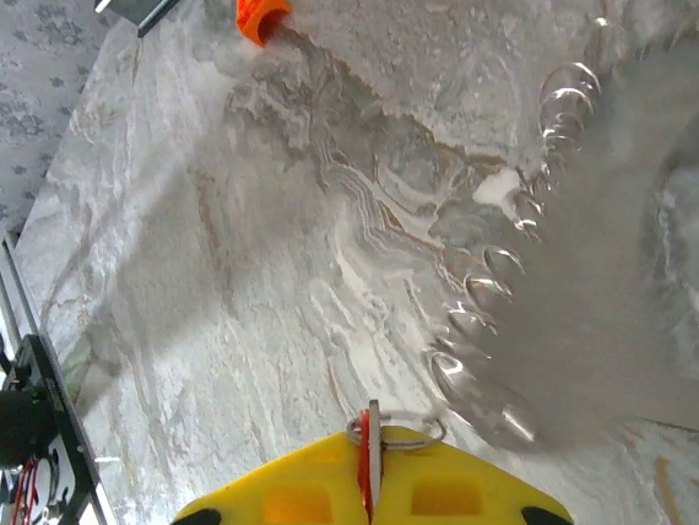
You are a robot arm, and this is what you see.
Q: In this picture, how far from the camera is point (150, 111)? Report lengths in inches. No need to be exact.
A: 16 inches
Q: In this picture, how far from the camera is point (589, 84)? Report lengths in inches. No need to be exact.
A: 7 inches
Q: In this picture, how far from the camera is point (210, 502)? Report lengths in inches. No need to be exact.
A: 3 inches
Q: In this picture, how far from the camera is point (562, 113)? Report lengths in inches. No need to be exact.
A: 7 inches
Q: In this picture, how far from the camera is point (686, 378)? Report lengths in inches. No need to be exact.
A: 5 inches
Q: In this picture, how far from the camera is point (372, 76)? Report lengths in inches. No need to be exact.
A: 10 inches
